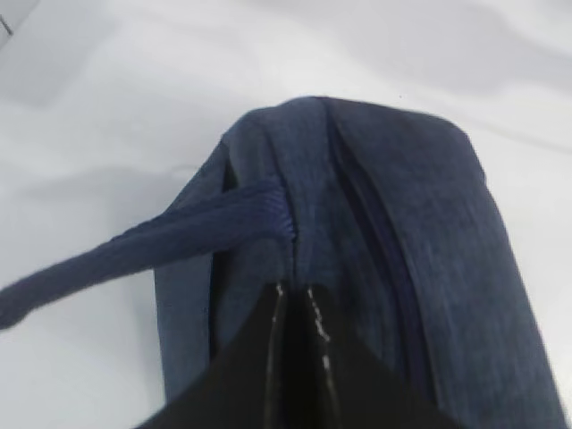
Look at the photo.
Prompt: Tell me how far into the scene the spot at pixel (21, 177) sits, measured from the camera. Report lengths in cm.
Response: Approximately 36.5 cm.

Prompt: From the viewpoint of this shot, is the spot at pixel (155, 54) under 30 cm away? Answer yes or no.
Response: no

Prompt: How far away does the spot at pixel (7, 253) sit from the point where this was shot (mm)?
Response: It's roughly 340 mm from the lens.

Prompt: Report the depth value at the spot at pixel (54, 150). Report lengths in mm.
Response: About 375 mm.

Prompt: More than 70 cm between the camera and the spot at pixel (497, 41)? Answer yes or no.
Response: no

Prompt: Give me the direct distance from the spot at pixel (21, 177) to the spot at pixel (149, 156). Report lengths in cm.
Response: I'd say 10.3 cm.

